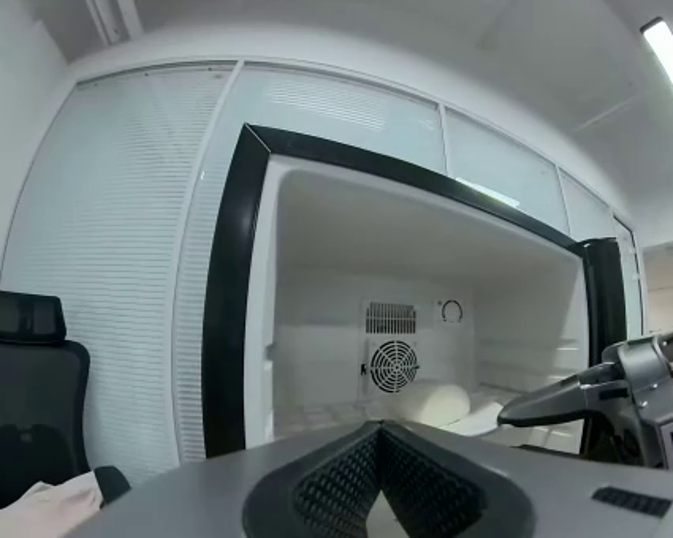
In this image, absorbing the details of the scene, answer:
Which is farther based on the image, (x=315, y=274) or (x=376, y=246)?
(x=315, y=274)

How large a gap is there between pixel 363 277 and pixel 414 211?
7.34 inches

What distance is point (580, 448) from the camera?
0.496 feet

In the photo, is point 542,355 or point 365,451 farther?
point 542,355

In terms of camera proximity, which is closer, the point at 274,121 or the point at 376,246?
the point at 376,246

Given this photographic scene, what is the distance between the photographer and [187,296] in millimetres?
740

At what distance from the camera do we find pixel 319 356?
0.312m

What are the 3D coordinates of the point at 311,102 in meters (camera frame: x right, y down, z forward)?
(-0.134, -0.759, 1.012)

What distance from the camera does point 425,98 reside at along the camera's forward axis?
1168 mm

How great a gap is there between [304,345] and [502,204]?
0.925 feet

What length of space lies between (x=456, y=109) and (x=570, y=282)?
4.641 feet

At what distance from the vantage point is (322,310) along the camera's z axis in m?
0.327

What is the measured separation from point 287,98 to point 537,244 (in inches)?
46.14

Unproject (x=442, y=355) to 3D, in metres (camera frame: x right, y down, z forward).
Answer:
(0.175, 0.142, 0.352)

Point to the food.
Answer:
[436,404]

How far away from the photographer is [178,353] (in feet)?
2.274

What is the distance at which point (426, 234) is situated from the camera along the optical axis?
20.1cm

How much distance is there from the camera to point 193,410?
2.156ft
